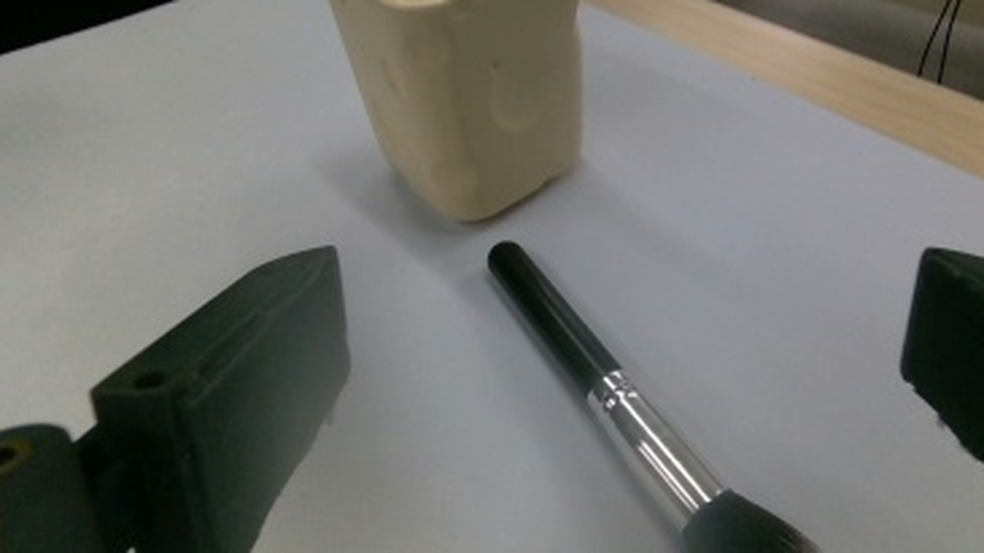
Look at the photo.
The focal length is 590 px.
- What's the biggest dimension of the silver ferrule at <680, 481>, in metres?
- Maybe 0.048 m.
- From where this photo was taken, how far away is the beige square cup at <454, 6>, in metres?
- 0.192 m or so.
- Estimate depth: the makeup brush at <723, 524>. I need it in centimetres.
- The camera is 15.5 cm from the makeup brush at <723, 524>.
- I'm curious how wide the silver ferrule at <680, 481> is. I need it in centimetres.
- I'd put it at 1.7 cm.
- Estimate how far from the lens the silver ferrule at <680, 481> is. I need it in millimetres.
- The silver ferrule at <680, 481> sits about 169 mm away.
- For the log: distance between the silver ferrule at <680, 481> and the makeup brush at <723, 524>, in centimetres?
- approx 1.8 cm
